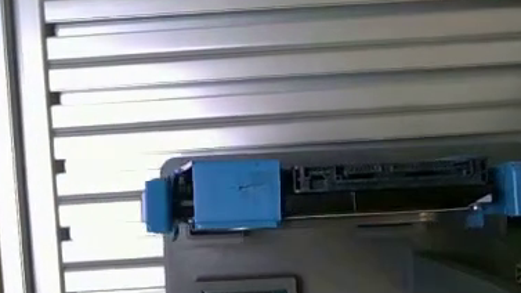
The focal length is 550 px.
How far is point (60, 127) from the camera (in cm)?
32.0
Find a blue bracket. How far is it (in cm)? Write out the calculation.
Location: (513, 176)
Endpoints: (498, 165), (501, 215)
Size in the image = sqrt((501 - 498)^2 + (215 - 165)^2) = 50 px
Real size: about 1.5 cm
Distance = focal length * real size / size in the image = 550 * 1.5 / 50 = 16.5 cm
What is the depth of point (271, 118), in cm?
32.2
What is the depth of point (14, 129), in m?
0.320
